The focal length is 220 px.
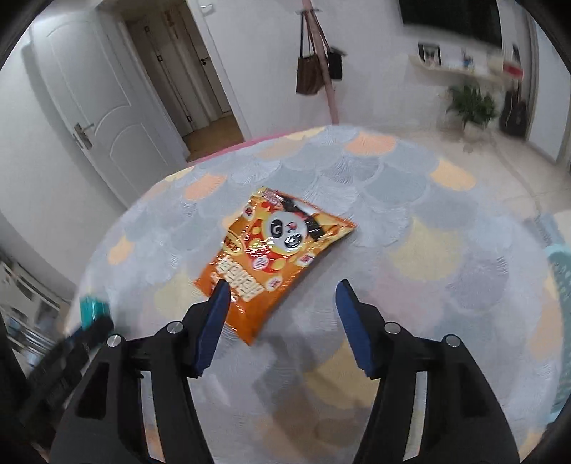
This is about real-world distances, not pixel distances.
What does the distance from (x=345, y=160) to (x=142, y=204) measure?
28.3 centimetres

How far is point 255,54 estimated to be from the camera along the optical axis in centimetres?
110.8

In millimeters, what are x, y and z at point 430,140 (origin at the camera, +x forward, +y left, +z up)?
(1311, -1121, 709)

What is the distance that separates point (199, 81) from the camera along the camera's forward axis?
2.30 m

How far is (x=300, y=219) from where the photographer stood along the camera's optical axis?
16.0 centimetres

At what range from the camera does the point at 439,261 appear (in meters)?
0.12

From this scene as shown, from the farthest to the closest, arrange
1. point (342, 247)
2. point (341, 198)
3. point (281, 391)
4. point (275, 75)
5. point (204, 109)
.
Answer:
point (204, 109) → point (275, 75) → point (341, 198) → point (342, 247) → point (281, 391)

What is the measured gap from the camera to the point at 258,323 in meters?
0.13

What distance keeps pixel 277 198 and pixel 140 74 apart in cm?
226.7

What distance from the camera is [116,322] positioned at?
165 mm

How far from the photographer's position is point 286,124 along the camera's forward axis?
5.067ft

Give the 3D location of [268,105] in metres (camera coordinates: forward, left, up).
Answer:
(1.428, 0.124, 0.935)

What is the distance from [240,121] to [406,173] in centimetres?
165.5

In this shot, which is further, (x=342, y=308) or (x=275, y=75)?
(x=275, y=75)

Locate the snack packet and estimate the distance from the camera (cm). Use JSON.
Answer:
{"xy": [271, 255], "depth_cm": 15.4}

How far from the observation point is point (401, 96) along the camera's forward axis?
1.25m

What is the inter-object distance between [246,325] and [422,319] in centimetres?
11.0

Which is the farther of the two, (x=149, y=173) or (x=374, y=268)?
(x=149, y=173)
